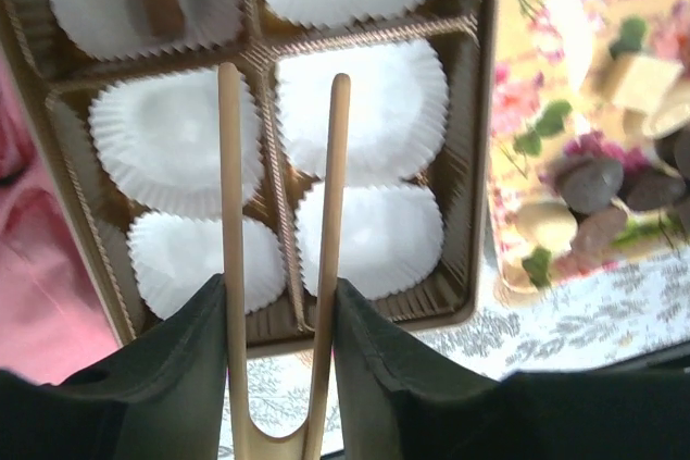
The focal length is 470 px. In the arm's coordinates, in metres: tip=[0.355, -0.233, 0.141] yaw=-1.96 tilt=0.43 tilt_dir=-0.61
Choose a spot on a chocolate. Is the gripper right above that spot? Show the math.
Chocolate: pixel (590, 183)
Spot straight below the gripper: (267, 181)
Offset right in the picture ≈ 0.186 m
Offset up in the picture ≈ -0.012 m
Picture right, in the arm's axes = (cos(yaw), sin(yaw)) = (cos(-1.96), sin(-1.96)) = (-0.379, -0.925)
Picture up, in the arm's axes = (-sin(yaw), cos(yaw)) = (0.925, -0.379)
Move = offset right × picture right + offset up × picture up = 0.186 × (-0.379, -0.925) + (-0.012) × (0.925, -0.379) = (-0.082, -0.168) m
New position = tip + move = (0.355, -0.233) + (-0.082, -0.168) = (0.273, -0.401) m
Distance to move = √((-0.082)² + (-0.168)²) = 0.187 m
Lined up (within 0.02 m)? 0.187 ≥ 0.02, so no
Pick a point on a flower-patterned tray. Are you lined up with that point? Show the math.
Flower-patterned tray: pixel (654, 14)
Spot straight below the gripper: (267, 181)
Offset right in the picture ≈ 0.206 m
Offset up in the picture ≈ 0.076 m
Picture right, in the arm's axes = (cos(yaw), sin(yaw)) = (cos(-1.96), sin(-1.96)) = (-0.379, -0.925)
Picture up, in the arm's axes = (-sin(yaw), cos(yaw)) = (0.925, -0.379)
Move = offset right × picture right + offset up × picture up = 0.206 × (-0.379, -0.925) + 0.076 × (0.925, -0.379) = (-0.008, -0.219) m
New position = tip + move = (0.355, -0.233) + (-0.008, -0.219) = (0.347, -0.452) m
Distance to move = √((-0.008)² + (-0.219)²) = 0.219 m
Lined up (within 0.02 m)? 0.219 ≥ 0.02, so no
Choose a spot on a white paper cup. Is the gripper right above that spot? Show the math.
White paper cup: pixel (391, 237)
Spot straight below the gripper: (267, 181)
Offset right in the picture ≈ 0.079 m
Offset up in the picture ≈ -0.054 m
Picture right, in the arm's axes = (cos(yaw), sin(yaw)) = (cos(-1.96), sin(-1.96)) = (-0.379, -0.925)
Picture up, in the arm's axes = (-sin(yaw), cos(yaw)) = (0.925, -0.379)
Move = offset right × picture right + offset up × picture up = 0.079 × (-0.379, -0.925) + (-0.054) × (0.925, -0.379) = (-0.080, -0.053) m
New position = tip + move = (0.355, -0.233) + (-0.080, -0.053) = (0.275, -0.286) m
Distance to move = √((-0.080)² + (-0.053)²) = 0.096 m
Lined up (within 0.02 m)? 0.096 ≥ 0.02, so no
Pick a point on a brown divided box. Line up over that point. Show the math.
Brown divided box: pixel (62, 77)
Spot straight below the gripper: (267, 181)
Offset right in the picture ≈ -0.088 m
Offset up in the picture ≈ 0.050 m
Picture right, in the arm's axes = (cos(yaw), sin(yaw)) = (cos(-1.96), sin(-1.96)) = (-0.379, -0.925)
Picture up, in the arm's axes = (-sin(yaw), cos(yaw)) = (0.925, -0.379)
Move = offset right × picture right + offset up × picture up = -0.088 × (-0.379, -0.925) + 0.050 × (0.925, -0.379) = (0.080, 0.062) m
New position = tip + move = (0.355, -0.233) + (0.080, 0.062) = (0.435, -0.171) m
Distance to move = √(0.080² + 0.062²) = 0.101 m
Already lined up (within 0.02 m)? 0.101 ≥ 0.02, so no
